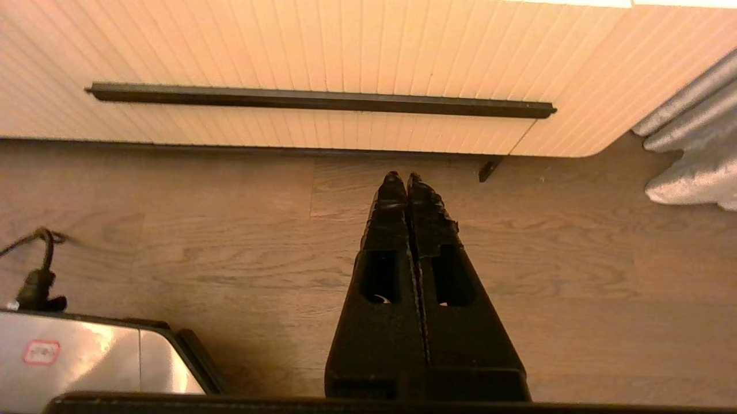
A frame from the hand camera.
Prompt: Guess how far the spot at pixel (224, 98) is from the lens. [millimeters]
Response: About 470 mm.

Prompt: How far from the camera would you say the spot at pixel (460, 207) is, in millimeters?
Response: About 711 mm.

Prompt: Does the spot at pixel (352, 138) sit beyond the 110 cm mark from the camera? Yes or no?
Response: No.

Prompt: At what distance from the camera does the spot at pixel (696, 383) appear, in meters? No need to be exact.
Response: About 0.61 m.

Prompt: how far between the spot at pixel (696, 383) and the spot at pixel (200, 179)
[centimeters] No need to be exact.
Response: About 94 cm.

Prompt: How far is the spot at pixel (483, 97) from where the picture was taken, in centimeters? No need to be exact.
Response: About 48 cm.

